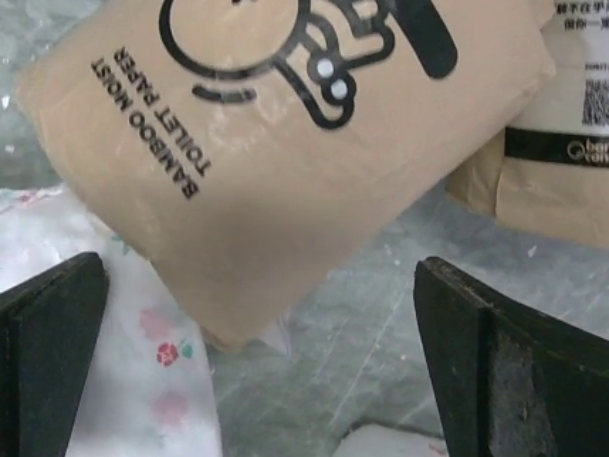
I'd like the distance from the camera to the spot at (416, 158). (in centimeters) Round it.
14
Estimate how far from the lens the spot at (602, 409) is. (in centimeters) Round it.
7
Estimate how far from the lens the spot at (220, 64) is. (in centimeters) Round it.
12
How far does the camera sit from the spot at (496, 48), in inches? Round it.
5
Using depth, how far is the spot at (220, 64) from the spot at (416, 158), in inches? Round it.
2
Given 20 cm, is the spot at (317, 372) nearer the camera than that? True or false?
false
